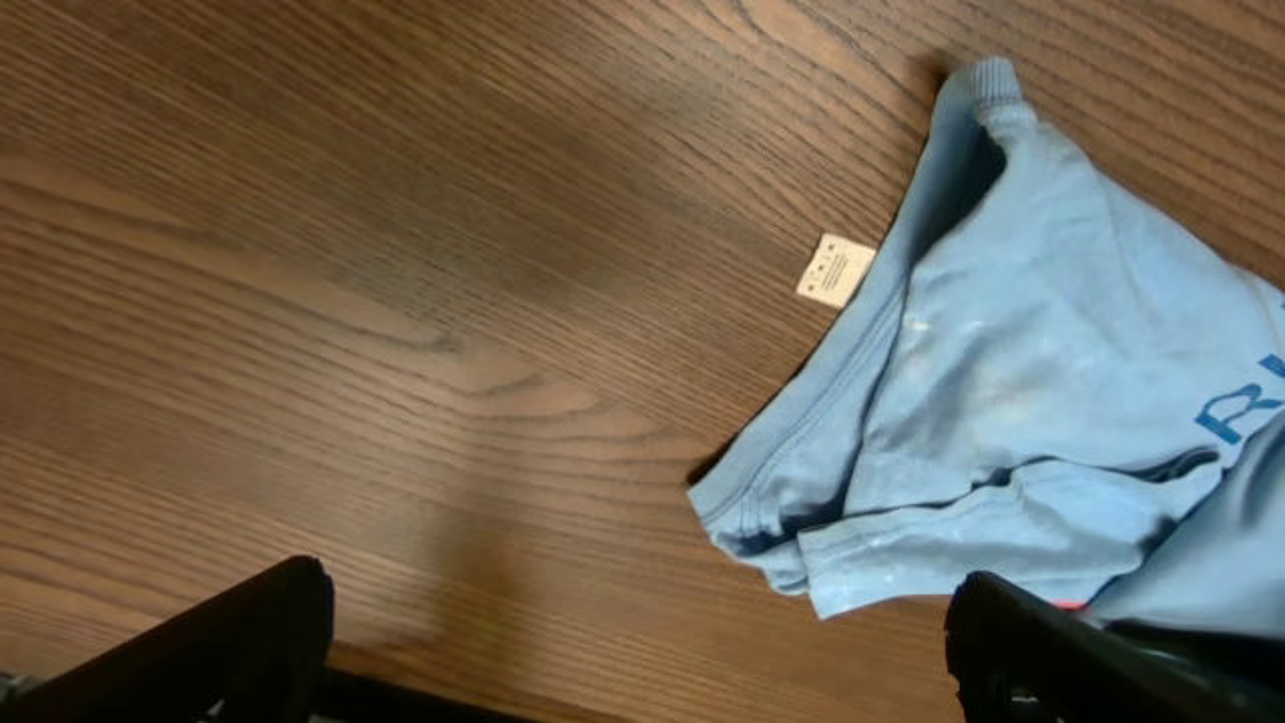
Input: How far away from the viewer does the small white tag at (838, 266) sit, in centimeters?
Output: 25.7 cm.
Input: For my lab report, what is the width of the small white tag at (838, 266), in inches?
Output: 0.9 in.
